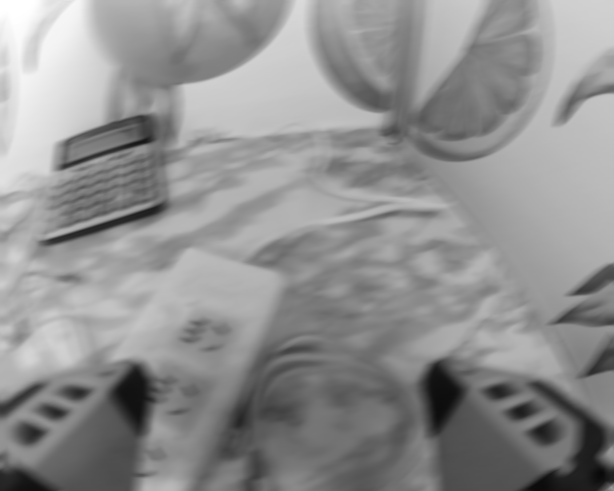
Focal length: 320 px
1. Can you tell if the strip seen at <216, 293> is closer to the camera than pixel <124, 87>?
Yes.
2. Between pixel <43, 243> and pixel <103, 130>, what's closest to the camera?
Pixel <43, 243>.
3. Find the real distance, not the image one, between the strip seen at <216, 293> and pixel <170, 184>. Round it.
About 19 centimetres.
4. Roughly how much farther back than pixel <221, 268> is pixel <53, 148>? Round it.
About 16 centimetres.
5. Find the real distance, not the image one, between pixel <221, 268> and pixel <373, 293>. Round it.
About 11 centimetres.
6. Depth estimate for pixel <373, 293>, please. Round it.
About 23 centimetres.
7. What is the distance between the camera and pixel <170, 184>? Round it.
About 33 centimetres.
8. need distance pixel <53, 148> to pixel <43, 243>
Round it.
About 20 centimetres.
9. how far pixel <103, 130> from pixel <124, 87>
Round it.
About 6 centimetres.
